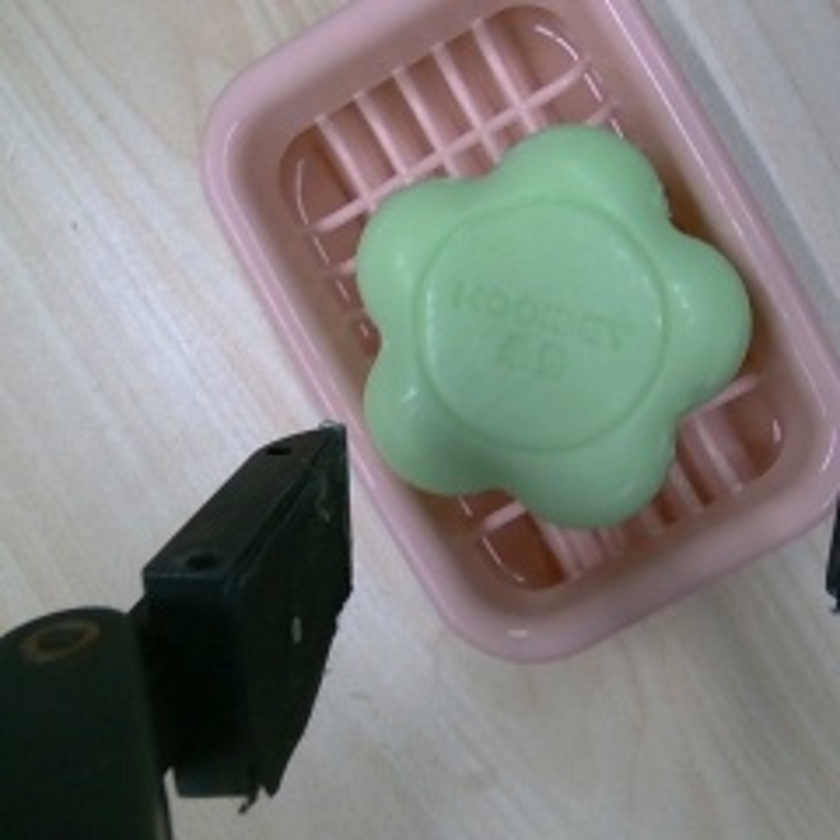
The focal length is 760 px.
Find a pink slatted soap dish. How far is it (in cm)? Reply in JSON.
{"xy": [264, 120], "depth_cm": 13.9}
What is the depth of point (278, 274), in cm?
14.1
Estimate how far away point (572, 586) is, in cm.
14.5
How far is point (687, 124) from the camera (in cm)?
13.3
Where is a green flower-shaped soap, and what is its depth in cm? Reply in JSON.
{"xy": [558, 327], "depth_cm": 11.6}
